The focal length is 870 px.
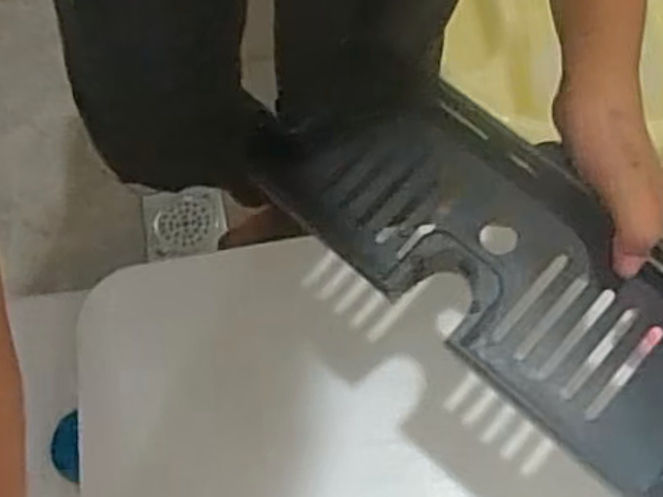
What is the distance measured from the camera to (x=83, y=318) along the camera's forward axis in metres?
0.65

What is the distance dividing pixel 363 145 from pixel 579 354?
0.17 m

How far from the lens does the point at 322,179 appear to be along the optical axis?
506 millimetres

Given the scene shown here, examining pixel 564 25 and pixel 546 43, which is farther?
pixel 546 43

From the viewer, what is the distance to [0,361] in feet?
1.27

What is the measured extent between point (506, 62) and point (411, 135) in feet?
1.84

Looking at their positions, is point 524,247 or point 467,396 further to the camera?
point 467,396

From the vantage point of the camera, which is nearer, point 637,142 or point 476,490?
point 637,142

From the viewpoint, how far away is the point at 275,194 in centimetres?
50.3

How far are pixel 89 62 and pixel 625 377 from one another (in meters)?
0.45

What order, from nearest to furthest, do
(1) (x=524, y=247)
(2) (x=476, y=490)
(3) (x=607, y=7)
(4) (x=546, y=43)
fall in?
(3) (x=607, y=7), (1) (x=524, y=247), (2) (x=476, y=490), (4) (x=546, y=43)

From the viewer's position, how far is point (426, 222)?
49.8cm

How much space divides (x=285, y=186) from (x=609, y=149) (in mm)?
178

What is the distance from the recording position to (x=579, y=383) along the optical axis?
465 mm

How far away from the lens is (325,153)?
0.51 m

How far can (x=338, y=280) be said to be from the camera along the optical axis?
2.126 feet

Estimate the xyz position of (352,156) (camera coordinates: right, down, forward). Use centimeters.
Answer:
(1.2, -5.5, 51.1)

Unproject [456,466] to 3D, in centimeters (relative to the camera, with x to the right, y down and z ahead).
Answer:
(8.3, 14.5, 60.0)

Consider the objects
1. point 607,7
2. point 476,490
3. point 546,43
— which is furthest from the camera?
point 546,43

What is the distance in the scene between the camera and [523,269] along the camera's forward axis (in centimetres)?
48.7

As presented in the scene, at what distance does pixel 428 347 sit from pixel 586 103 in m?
0.24

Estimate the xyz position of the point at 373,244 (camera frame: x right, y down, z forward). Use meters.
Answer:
(0.023, -0.003, 0.493)

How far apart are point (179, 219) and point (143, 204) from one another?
55 mm
